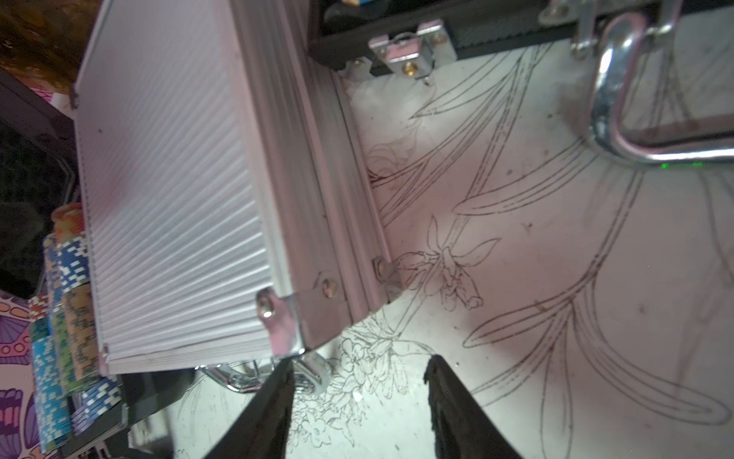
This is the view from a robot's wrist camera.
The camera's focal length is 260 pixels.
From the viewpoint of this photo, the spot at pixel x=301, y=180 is 3.7 in away.
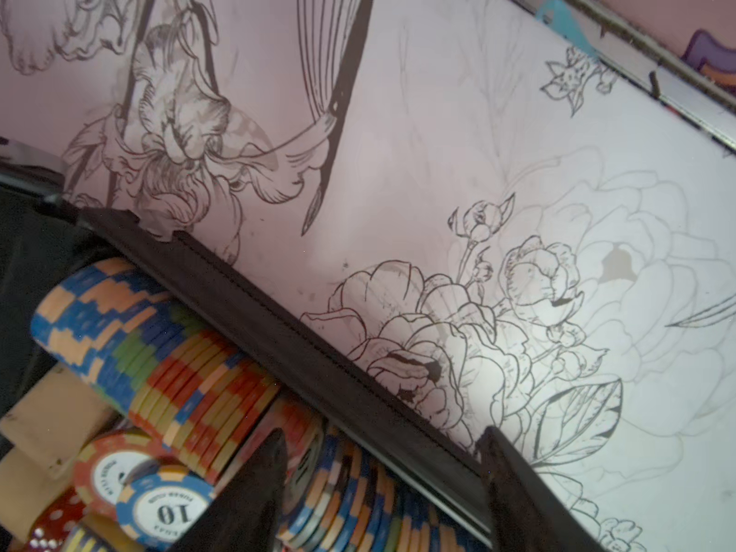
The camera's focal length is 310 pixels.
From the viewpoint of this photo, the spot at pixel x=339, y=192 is 4.8 in away.
